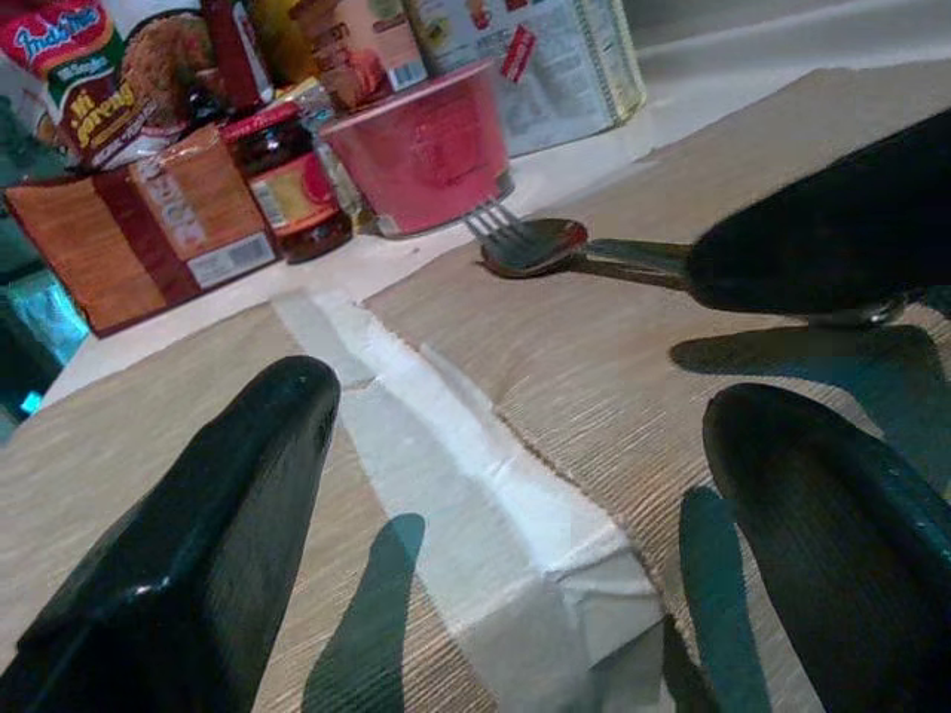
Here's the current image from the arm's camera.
<question>If my eyes are on the red noodle cup and I'm where the camera is, should I glance right or left to spot the jar?</question>
<answer>Left.</answer>
<question>Seen from the camera, is the motion left or right when the hand shifts sideways from where the red noodle cup is to where the jar is?</question>
<answer>Left.</answer>
